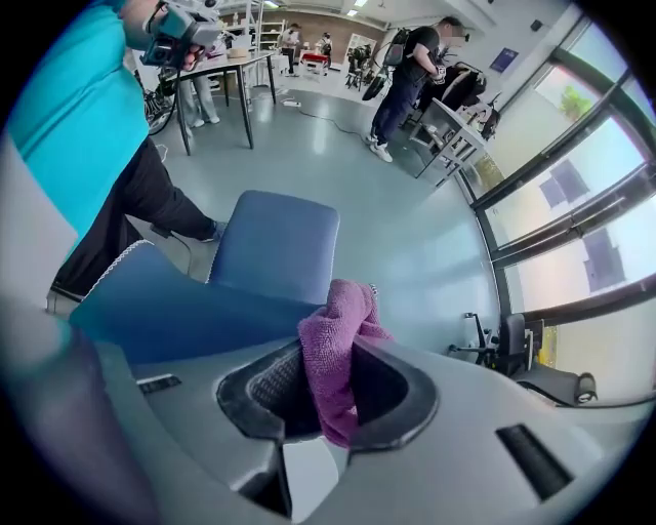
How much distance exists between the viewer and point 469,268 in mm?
1328

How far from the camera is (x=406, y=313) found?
1.01 metres

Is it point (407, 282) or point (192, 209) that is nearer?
point (192, 209)

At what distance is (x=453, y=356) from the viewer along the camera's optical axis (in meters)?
0.96

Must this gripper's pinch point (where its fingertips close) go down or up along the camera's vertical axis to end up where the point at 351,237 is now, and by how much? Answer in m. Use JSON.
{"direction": "up", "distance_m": 0.216}

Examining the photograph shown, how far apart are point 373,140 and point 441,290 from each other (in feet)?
5.61

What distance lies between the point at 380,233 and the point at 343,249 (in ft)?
1.14

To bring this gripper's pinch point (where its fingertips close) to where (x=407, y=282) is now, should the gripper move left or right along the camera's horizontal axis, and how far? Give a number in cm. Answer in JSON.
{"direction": "right", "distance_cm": 59.2}

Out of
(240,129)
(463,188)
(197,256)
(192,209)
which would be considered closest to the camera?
(192,209)

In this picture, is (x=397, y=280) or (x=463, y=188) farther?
(x=463, y=188)

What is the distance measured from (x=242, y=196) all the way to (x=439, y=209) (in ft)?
6.06

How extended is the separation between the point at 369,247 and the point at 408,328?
2.115 ft

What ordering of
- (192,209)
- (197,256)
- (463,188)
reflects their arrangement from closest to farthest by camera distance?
(192,209) → (197,256) → (463,188)

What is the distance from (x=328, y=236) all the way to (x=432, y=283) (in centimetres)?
107.7

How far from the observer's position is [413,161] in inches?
65.38

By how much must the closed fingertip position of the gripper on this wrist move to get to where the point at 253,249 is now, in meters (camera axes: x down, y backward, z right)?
(-0.087, -0.348, -0.229)

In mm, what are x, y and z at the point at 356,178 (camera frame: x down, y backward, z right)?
(-724, -1272, 238)

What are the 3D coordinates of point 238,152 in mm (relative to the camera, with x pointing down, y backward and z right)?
(-950, -1081, -799)

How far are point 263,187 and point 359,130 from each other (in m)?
1.49

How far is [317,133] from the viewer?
1370 millimetres

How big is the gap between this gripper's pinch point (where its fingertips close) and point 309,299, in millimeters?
354

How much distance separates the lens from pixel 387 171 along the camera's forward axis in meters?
1.43

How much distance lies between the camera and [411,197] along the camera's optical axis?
4.577ft

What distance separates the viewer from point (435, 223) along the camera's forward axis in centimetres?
137.5

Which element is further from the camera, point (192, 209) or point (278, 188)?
point (278, 188)

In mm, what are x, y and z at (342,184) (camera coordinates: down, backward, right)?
(-638, -1213, 112)

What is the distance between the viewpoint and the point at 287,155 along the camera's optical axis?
1181mm
